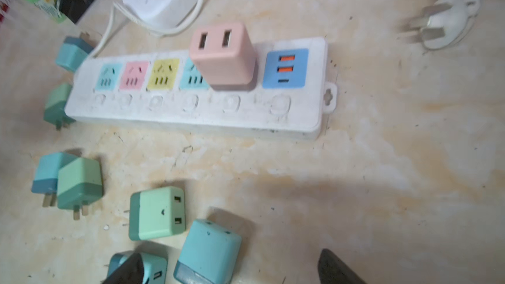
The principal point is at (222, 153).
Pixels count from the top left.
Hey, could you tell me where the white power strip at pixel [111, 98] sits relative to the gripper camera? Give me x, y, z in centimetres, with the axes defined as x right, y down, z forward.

(-13.5, -5.9, 22.6)

